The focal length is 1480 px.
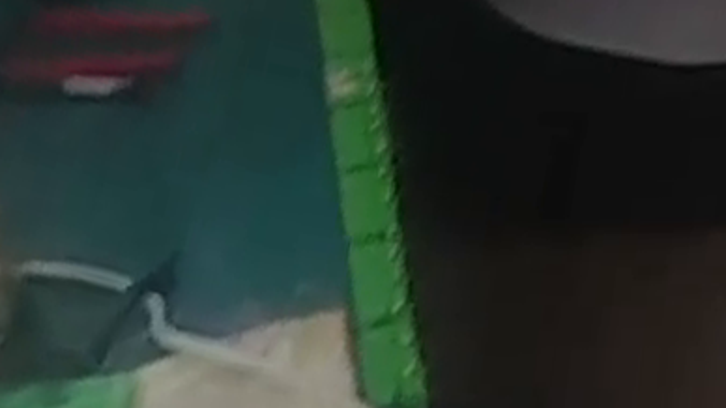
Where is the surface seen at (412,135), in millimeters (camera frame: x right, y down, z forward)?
(36, -50, 1083)

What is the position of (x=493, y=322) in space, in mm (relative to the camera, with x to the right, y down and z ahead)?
(108, 98, 1229)

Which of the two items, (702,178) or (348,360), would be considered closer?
(348,360)

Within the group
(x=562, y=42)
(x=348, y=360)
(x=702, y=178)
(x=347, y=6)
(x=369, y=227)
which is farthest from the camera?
(x=702, y=178)

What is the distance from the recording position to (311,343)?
0.507 metres

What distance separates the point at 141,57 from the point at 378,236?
0.623 ft

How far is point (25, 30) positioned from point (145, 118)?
9.3 centimetres

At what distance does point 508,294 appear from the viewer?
1212mm

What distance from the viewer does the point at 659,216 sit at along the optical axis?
117.1 cm

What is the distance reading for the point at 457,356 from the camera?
49.45 inches

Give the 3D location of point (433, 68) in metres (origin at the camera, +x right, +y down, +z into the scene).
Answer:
(0.049, -0.094, 1.025)

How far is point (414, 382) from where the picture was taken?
0.491 metres

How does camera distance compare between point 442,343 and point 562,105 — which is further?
point 442,343

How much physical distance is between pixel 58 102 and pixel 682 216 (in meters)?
0.634

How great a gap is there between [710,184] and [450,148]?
0.723ft

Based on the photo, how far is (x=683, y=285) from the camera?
1.228 meters

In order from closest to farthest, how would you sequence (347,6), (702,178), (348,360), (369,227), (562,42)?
1. (348,360)
2. (369,227)
3. (347,6)
4. (562,42)
5. (702,178)

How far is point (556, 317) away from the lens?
123.0cm

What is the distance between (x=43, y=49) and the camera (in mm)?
716

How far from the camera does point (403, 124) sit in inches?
42.50

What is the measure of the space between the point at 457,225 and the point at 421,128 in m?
0.121

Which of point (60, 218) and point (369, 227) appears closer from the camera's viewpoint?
point (369, 227)

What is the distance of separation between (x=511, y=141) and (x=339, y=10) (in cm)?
43.1
